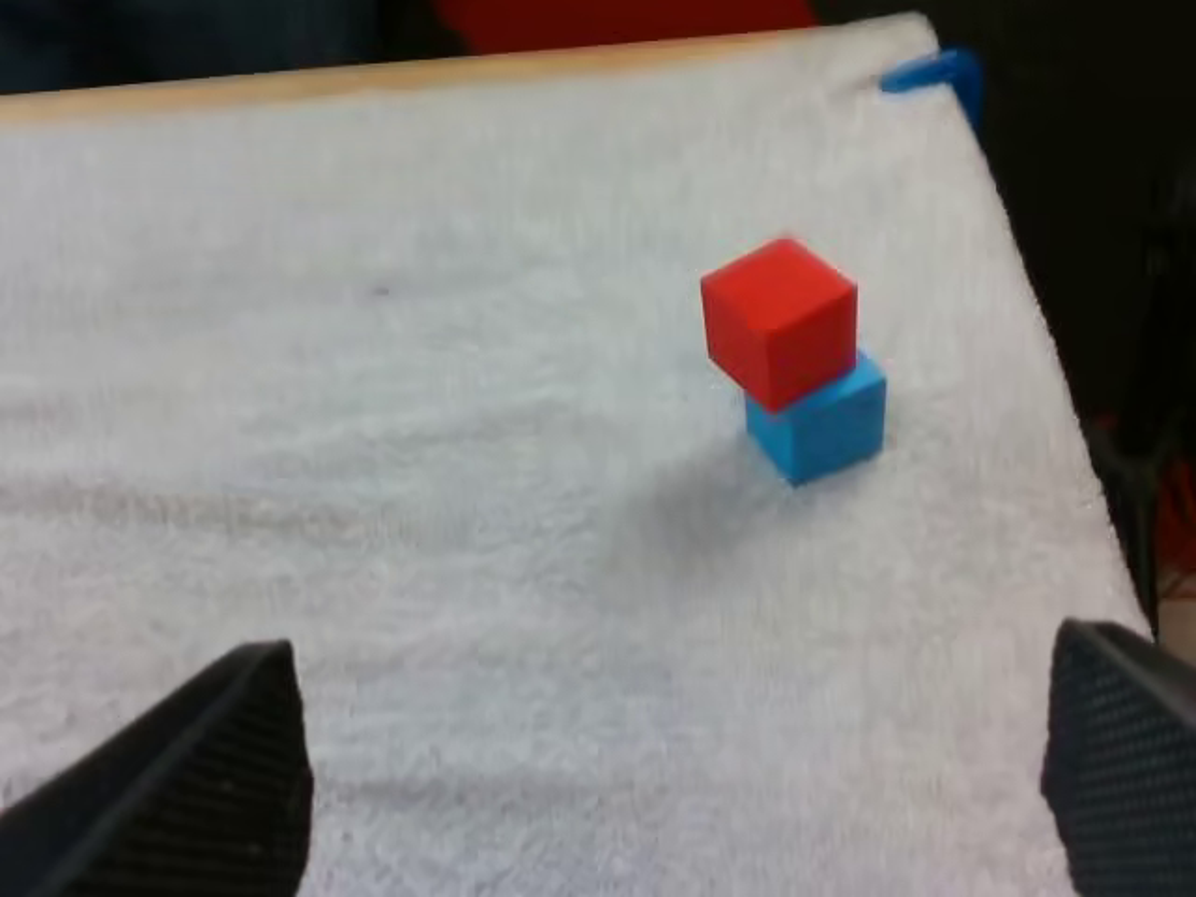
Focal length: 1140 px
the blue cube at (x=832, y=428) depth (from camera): 0.39 m
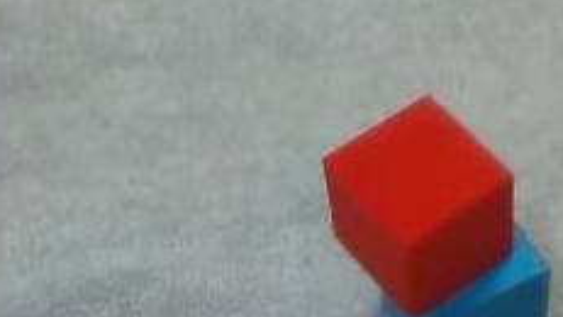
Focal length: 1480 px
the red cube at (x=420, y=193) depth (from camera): 0.39 m
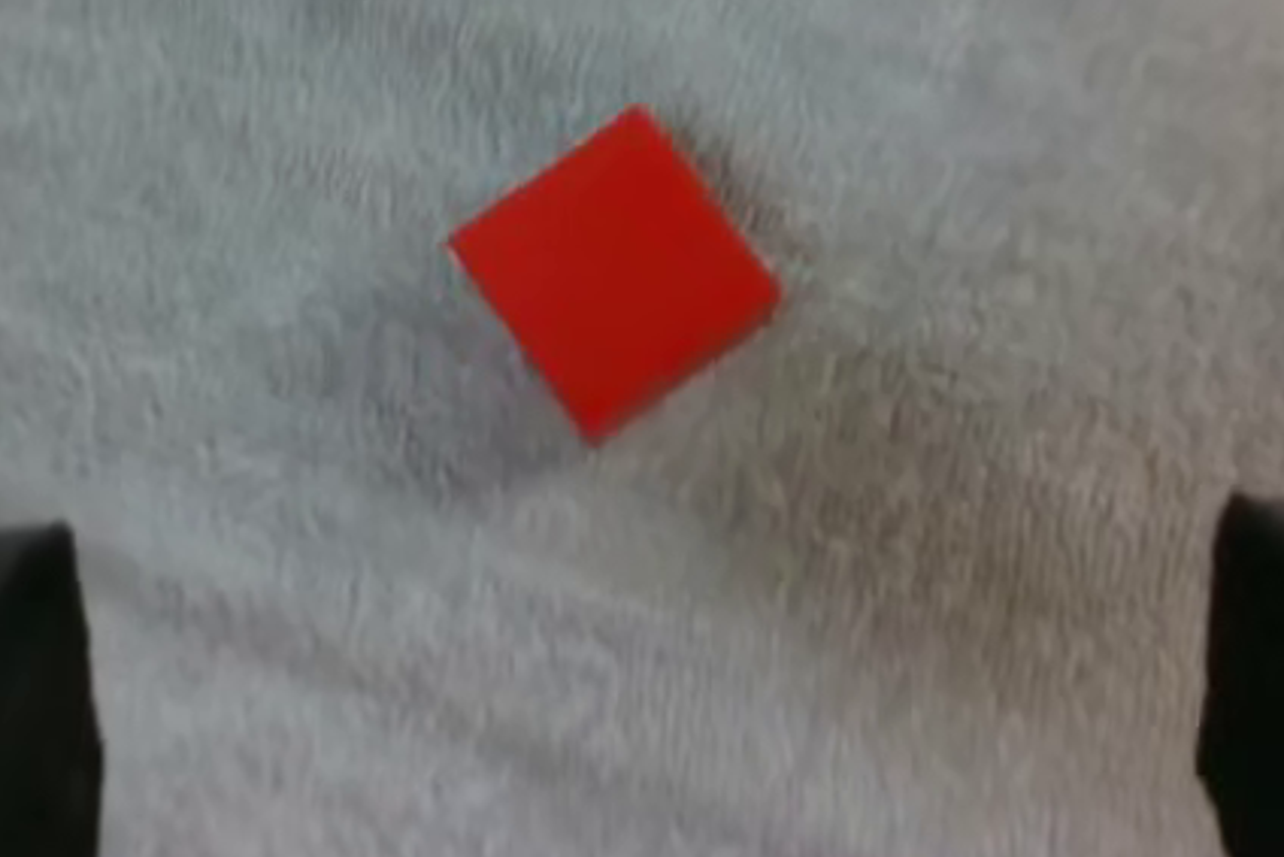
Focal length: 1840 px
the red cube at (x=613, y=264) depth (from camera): 0.28 m
